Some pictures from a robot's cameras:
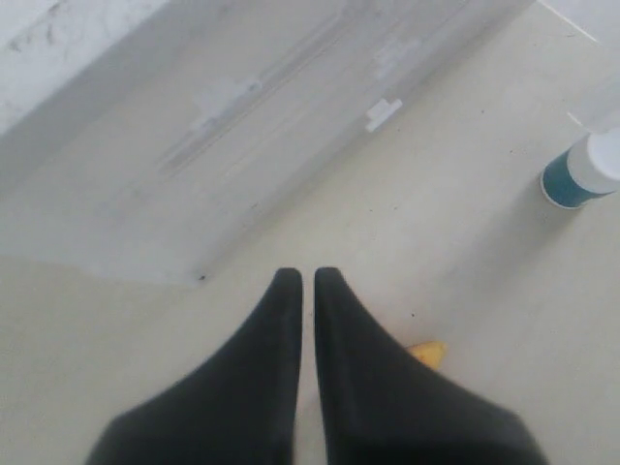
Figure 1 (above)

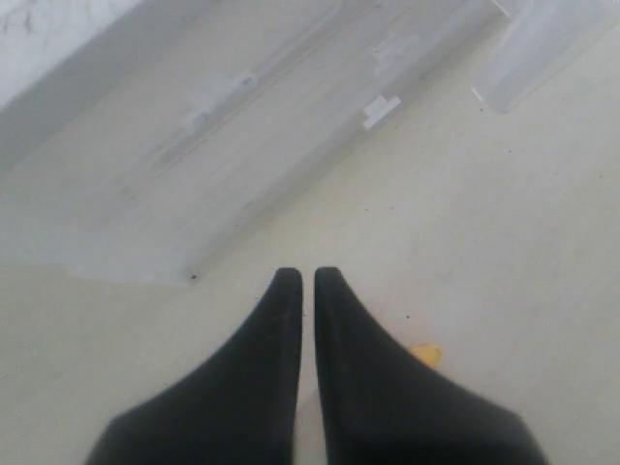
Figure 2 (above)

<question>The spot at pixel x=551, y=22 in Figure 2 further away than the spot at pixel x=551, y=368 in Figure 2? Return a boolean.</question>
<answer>true</answer>
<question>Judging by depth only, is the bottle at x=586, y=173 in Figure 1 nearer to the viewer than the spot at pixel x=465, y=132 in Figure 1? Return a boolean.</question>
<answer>true</answer>
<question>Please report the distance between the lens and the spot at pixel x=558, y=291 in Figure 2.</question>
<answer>31.1 cm</answer>
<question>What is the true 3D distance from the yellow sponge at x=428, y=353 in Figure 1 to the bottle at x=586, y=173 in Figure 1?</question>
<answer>14.3 cm</answer>
